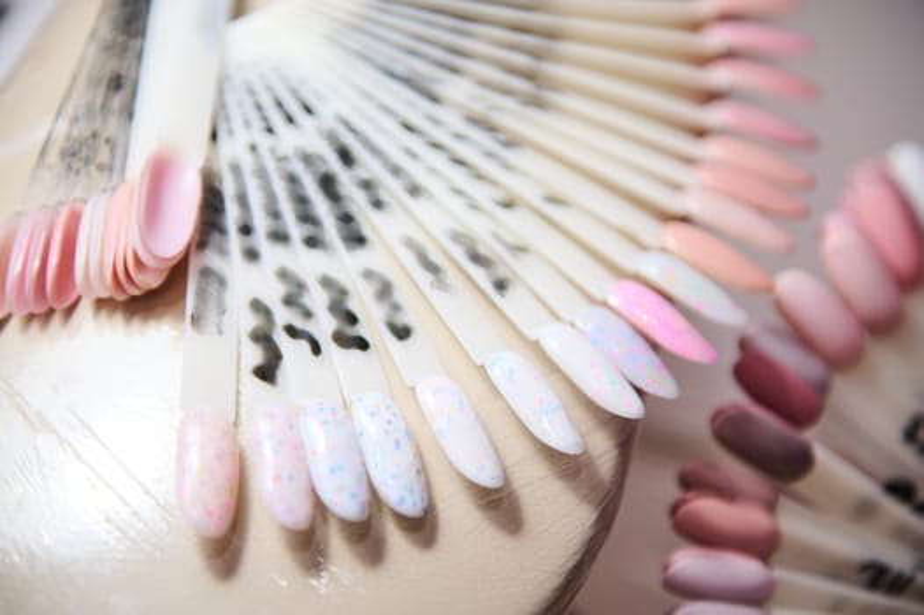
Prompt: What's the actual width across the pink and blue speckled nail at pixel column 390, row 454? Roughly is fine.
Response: Around 0.01 m across.

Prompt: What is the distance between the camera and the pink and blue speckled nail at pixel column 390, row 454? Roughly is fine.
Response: Approximately 0.26 m.

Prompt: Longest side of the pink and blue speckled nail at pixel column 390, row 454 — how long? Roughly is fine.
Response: I'd say 0.03 m.

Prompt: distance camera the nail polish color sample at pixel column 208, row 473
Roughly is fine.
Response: Estimated at 0.26 m.

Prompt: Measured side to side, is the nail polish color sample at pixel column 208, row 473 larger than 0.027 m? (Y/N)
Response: N

